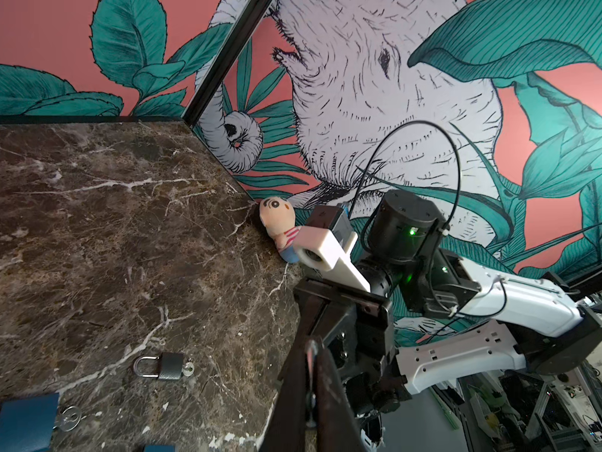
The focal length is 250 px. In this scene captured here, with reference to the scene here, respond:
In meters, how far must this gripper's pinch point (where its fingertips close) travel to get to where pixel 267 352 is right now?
0.43

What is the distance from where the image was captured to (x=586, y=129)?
0.50 metres

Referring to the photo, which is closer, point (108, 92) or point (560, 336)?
point (560, 336)

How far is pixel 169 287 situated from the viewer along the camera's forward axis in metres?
0.43

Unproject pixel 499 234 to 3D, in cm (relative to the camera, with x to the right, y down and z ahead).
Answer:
(50.8, 1.9, 63.2)

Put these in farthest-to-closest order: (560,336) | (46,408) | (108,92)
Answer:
(108,92), (560,336), (46,408)

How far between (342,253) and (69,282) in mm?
361

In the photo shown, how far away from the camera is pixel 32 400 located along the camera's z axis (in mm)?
258

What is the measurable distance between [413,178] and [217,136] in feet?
1.93

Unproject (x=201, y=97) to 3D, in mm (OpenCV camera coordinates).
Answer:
(-288, -351, 738)

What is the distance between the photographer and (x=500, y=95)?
53.0 centimetres

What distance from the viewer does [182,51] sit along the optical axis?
58.8 cm

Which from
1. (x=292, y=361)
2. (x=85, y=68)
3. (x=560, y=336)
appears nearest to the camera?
(x=292, y=361)

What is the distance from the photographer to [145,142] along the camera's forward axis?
1.876 ft

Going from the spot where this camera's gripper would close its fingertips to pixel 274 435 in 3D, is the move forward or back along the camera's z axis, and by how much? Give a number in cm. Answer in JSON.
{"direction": "back", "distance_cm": 3.5}

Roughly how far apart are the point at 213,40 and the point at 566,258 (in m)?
1.01

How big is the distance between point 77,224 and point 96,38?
30.6 centimetres

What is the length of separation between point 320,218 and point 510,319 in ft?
1.01

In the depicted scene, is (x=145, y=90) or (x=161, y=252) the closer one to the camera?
(x=161, y=252)

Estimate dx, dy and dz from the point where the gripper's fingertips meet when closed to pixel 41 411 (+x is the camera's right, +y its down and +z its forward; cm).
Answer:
(-25.2, 11.9, 16.2)

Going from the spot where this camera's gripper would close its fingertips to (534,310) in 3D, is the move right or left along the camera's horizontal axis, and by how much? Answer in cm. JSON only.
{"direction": "right", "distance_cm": 30.2}

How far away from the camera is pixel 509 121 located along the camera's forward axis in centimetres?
54.0

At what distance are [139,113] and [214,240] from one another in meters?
0.37

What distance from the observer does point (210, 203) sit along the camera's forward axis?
610mm

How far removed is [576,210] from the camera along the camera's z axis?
561 millimetres

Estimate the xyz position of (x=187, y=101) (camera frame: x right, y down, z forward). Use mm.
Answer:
(-327, -338, 737)
